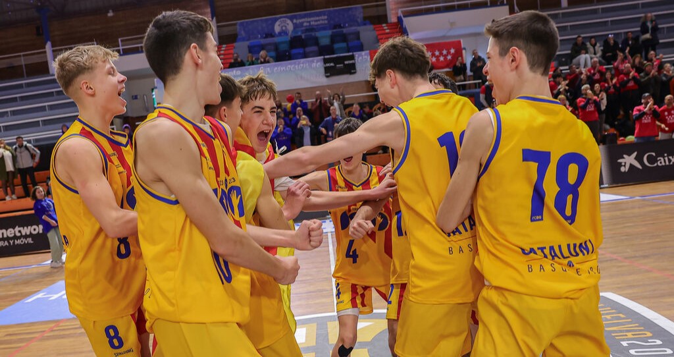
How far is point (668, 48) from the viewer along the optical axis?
71.3 ft

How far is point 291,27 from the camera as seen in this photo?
83.4 feet

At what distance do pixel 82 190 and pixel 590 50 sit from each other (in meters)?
20.1

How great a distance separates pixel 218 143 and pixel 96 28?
29337mm

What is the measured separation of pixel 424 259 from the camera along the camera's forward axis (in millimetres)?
2768

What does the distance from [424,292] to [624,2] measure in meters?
25.7

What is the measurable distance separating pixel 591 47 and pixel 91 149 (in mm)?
20072

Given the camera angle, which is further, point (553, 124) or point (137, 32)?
point (137, 32)

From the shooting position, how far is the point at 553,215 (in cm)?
233

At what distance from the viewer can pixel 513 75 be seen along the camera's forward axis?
8.11ft

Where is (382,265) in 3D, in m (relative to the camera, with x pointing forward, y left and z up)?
(4.39, -0.36, -0.70)

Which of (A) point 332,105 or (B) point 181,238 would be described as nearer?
(B) point 181,238

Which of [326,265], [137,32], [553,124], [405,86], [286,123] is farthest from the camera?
[137,32]

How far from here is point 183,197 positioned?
192 centimetres

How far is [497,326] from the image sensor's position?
2326mm

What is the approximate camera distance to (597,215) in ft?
8.02

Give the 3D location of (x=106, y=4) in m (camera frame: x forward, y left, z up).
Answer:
(28.20, 11.91, 8.99)

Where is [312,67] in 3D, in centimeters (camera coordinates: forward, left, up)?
(2028, 92, 412)

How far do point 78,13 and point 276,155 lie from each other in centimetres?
2845

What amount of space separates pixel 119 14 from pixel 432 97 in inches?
1133

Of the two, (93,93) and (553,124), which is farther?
(93,93)

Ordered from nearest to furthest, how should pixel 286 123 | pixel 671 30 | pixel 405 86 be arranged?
pixel 405 86 < pixel 286 123 < pixel 671 30

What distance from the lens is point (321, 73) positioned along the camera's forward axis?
20.2 metres
